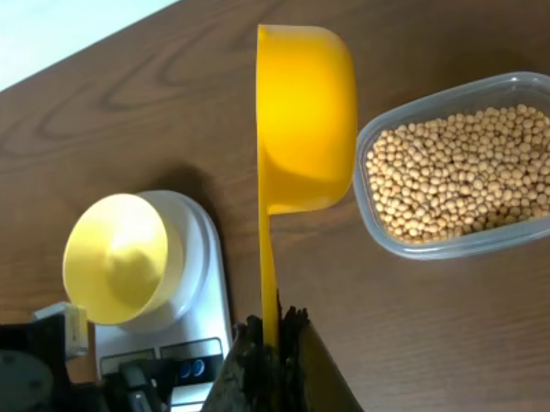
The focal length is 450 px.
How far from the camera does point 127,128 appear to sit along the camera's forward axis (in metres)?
0.547

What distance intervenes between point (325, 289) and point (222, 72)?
27.6cm

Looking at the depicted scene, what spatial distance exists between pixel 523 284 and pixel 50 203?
53.2cm

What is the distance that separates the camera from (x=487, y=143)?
34.4cm

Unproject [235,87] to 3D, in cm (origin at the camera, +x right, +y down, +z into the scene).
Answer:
(-4.4, -13.4, 50.2)

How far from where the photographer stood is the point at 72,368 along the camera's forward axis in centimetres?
48.9

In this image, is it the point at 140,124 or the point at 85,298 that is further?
the point at 140,124

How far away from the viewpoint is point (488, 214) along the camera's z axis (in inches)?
12.89

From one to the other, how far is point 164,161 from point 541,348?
40.3cm

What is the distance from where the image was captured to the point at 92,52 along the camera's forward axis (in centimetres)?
60.7

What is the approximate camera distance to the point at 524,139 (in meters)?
0.338

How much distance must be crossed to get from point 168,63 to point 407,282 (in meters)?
0.382

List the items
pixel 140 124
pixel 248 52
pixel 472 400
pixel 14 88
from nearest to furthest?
pixel 472 400
pixel 248 52
pixel 140 124
pixel 14 88

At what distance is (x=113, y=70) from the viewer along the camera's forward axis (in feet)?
1.909

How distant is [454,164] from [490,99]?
5.5 cm

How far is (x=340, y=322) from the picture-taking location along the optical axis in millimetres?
397

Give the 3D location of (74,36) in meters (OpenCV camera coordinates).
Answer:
(-0.272, -0.231, 0.594)

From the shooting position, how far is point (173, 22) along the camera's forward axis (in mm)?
563

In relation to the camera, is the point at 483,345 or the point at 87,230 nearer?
the point at 483,345

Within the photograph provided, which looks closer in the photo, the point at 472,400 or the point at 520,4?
the point at 472,400

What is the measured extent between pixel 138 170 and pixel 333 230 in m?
0.249

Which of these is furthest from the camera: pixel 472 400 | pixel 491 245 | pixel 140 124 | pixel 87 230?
pixel 140 124

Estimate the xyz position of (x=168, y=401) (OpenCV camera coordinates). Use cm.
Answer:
(-9.1, 16.8, 38.1)
